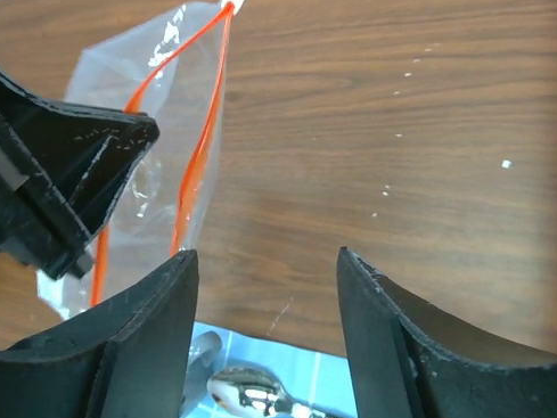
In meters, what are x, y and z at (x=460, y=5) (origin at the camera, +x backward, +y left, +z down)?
(-0.382, -0.156, -0.175)

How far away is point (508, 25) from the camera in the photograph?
0.366m

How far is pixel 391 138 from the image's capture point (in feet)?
1.256

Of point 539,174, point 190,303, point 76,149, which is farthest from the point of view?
point 539,174

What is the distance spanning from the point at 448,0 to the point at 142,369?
1.334 ft

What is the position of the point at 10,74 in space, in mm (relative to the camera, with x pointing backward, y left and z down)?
(-554, 339, -170)

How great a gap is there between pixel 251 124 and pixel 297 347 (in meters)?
0.208

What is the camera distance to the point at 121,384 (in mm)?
73

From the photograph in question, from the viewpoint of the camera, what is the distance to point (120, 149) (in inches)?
8.84

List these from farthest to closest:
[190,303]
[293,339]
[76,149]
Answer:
[293,339] → [76,149] → [190,303]

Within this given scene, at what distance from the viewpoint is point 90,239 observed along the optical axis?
19.7 centimetres

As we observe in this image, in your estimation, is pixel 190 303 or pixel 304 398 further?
pixel 304 398

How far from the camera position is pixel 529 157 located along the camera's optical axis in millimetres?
345

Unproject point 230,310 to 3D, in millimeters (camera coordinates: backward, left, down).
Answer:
(-404, 43, 91)

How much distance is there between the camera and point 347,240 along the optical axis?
1.247 feet

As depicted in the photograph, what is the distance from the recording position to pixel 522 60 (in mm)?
358

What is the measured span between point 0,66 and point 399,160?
51.6 cm

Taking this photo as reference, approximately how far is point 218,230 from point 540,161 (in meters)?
0.274

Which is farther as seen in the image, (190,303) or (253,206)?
(253,206)

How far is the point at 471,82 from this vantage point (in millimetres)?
369

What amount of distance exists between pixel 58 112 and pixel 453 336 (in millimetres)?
174

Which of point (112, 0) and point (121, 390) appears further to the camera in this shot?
point (112, 0)

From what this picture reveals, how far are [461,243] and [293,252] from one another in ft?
0.451
